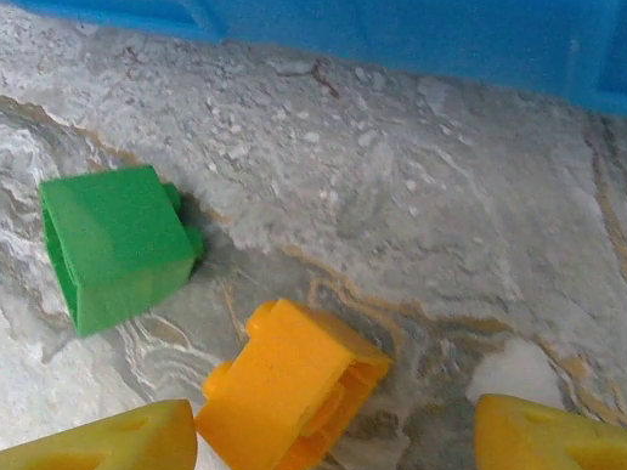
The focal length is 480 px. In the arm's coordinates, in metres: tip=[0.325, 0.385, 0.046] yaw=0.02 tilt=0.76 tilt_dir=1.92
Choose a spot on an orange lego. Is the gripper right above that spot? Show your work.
Orange lego: at (289, 391)
Going straight down, the gripper lands at: (355, 414)
Gap right in the image ≈ -0.008 m
Gap up in the image ≈ 0.006 m
Image right, in the arm's axes = (cos(yaw), sin(yaw)) = (cos(0.02), sin(0.02)) = (1.000, 0.020)
Image up, in the arm's axes = (-sin(yaw), cos(yaw)) = (-0.020, 1.000)
Move = gap right * image right + gap up * image up = -0.008 * (1.000, 0.020) + 0.006 * (-0.020, 1.000) = (-0.008, 0.006) m
New position = tip + move = (0.325, 0.385) + (-0.008, 0.006) = (0.317, 0.391) m
Distance to move = sqrt((-0.008)^2 + 0.006^2) = 0.010 m
Lined up (within 0.02 m)? 0.010 < 0.02, so yes
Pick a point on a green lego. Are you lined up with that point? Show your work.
Green lego: at (117, 245)
Going straight down, the gripper lands at: (355, 414)
Gap right in the image ≈ -0.053 m
Gap up in the image ≈ 0.040 m
Image right, in the arm's axes = (cos(yaw), sin(yaw)) = (cos(0.02), sin(0.02)) = (1.000, 0.020)
Image up, in the arm's axes = (-sin(yaw), cos(yaw)) = (-0.020, 1.000)
Move = gap right * image right + gap up * image up = -0.053 * (1.000, 0.020) + 0.040 * (-0.020, 1.000) = (-0.054, 0.039) m
New position = tip + move = (0.325, 0.385) + (-0.054, 0.039) = (0.271, 0.424) m
Distance to move = sqrt((-0.054)^2 + 0.039^2) = 0.067 m
Lined up (within 0.02 m)? 0.067 >= 0.02, so no
